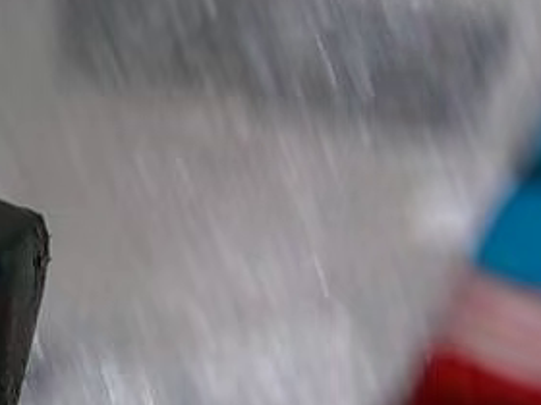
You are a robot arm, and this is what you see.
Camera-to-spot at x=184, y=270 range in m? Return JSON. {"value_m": 0.295}
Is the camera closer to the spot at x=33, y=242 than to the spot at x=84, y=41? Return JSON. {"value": true}
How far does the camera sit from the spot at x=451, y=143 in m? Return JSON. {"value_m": 0.258}
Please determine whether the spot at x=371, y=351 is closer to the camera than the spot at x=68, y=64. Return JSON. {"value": false}
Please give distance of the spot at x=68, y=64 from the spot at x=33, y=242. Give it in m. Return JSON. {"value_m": 0.159}
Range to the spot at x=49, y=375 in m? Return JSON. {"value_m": 0.323}
